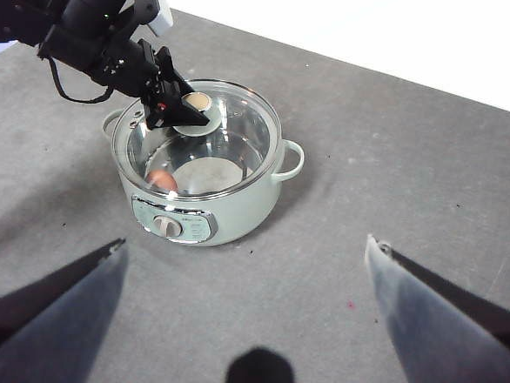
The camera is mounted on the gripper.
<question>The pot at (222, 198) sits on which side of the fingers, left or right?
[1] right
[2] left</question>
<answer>2</answer>
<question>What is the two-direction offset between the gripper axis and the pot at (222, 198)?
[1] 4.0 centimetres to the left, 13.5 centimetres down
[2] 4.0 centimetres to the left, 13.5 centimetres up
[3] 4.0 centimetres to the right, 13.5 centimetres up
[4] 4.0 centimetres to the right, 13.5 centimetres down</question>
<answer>1</answer>
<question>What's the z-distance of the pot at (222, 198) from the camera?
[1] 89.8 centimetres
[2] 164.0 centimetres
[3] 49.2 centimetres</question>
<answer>3</answer>
